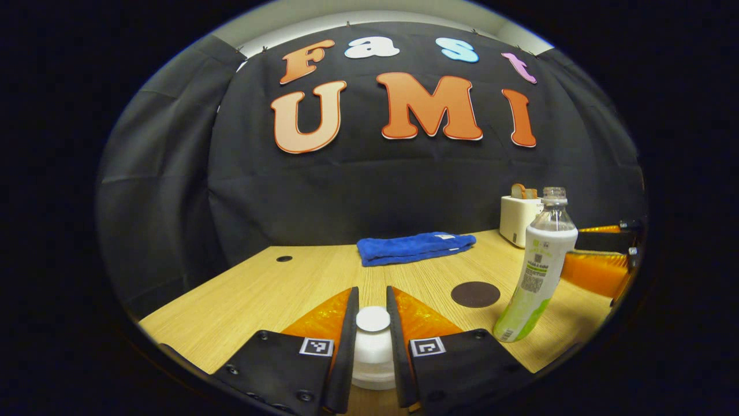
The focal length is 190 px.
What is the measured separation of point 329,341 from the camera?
6.7 cm

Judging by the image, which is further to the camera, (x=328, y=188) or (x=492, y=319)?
(x=328, y=188)

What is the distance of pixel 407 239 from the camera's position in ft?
1.977

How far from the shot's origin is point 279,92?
54.4 centimetres

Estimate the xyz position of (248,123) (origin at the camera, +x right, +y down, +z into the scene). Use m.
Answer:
(-0.512, -0.418, 0.567)

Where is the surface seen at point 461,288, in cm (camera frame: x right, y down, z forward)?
(18.5, 17.7, 31.5)

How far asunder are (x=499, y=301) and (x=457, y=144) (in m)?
0.547

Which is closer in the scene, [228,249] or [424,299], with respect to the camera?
[424,299]

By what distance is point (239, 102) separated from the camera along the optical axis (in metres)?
0.522

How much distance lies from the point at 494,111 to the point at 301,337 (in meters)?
0.819

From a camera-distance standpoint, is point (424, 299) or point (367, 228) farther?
point (367, 228)

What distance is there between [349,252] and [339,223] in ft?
0.421

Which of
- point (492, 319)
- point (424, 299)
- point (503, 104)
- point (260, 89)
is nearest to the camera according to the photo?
point (492, 319)

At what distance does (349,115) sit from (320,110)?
11.4cm

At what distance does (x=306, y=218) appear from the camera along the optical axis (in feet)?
2.178

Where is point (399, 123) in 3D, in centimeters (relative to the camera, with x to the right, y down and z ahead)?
(9.7, -33.9, 55.5)

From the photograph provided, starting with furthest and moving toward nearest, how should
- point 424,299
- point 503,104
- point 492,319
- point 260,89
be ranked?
point 260,89
point 503,104
point 424,299
point 492,319

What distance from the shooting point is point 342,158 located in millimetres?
601

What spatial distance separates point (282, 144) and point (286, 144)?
2.0 cm

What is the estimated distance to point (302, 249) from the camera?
654mm

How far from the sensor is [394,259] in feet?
1.615

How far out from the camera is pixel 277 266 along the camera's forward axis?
49.6 centimetres

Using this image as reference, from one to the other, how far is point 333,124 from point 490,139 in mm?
560
